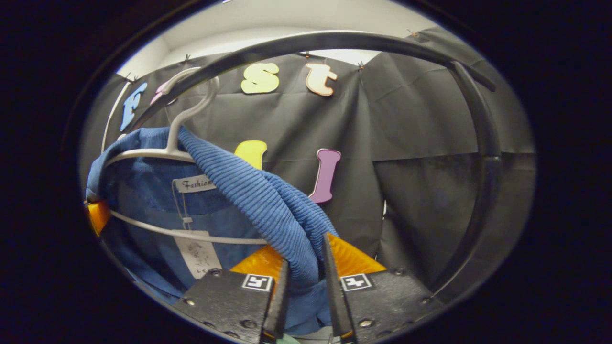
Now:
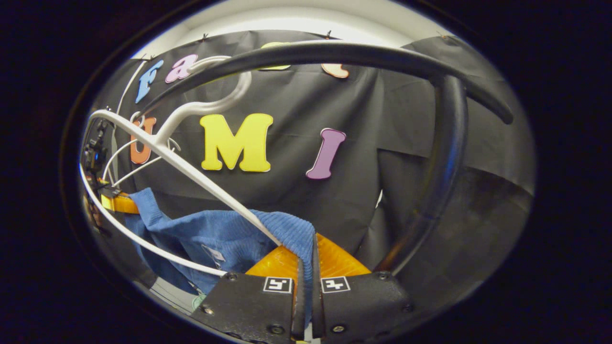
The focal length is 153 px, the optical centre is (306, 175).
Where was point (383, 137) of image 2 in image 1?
[376, 149]
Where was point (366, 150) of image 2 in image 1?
[363, 166]
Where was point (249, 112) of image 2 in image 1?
[241, 140]
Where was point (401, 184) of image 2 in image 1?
[405, 191]
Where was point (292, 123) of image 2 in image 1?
[286, 147]
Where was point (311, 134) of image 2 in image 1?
[307, 157]
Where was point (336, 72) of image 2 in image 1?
[321, 91]
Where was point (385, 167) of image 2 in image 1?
[384, 178]
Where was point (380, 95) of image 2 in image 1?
[365, 109]
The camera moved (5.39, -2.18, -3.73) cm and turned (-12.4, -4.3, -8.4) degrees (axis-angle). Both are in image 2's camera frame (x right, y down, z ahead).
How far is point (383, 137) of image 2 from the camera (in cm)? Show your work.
In image 1: (376, 149)
Lens distortion: too large to triangulate
Depth by eye ≈ 68.9 cm
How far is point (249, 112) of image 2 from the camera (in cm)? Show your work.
In image 1: (241, 140)
Lens distortion: too large to triangulate
Depth by eye ≈ 61.4 cm
